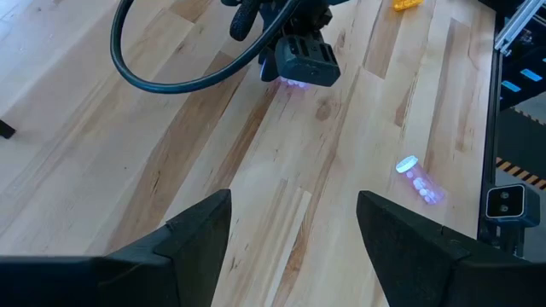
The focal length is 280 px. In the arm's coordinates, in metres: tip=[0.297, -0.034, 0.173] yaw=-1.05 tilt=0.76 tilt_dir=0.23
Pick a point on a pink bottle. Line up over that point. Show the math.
Pink bottle: at (429, 190)
Spot straight below the gripper: (238, 239)
Gap right in the image ~ 0.237 m
Gap up in the image ~ 0.062 m
Image right, in the arm's axes = (cos(yaw), sin(yaw)) = (cos(-1.05), sin(-1.05)) = (0.498, -0.867)
Image up, in the arm's axes = (-sin(yaw), cos(yaw)) = (0.867, 0.498)
Move = gap right * image right + gap up * image up = 0.237 * (0.498, -0.867) + 0.062 * (0.867, 0.498) = (0.172, -0.175) m
Goal = tip + move = (0.297, -0.034) + (0.172, -0.175) = (0.469, -0.209) m
Distance to move = sqrt(0.172**2 + (-0.175)**2) = 0.245 m
Lined up already (within 0.02 m)? 0.245 >= 0.02, so no
